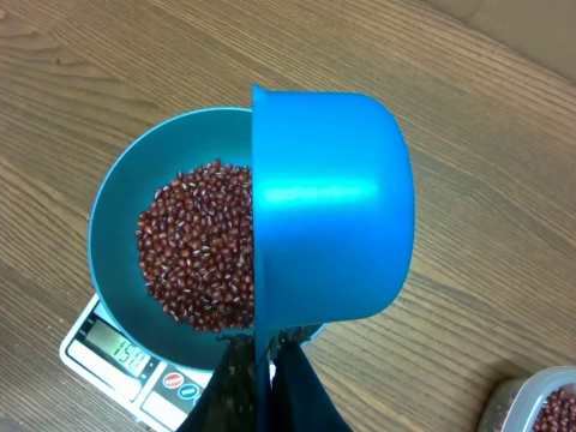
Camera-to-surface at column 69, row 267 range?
The depth is 323 mm.

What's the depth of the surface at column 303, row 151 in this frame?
About 90 mm.

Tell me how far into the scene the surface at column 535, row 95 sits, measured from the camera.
The surface at column 535, row 95 sits about 398 mm away.

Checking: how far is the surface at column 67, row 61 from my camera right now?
I'd estimate 367 mm.

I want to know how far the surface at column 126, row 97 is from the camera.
Roughly 363 mm.

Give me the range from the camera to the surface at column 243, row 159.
The depth is 298 mm.

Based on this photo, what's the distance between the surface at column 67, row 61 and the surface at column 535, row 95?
Straight line: 466 mm.

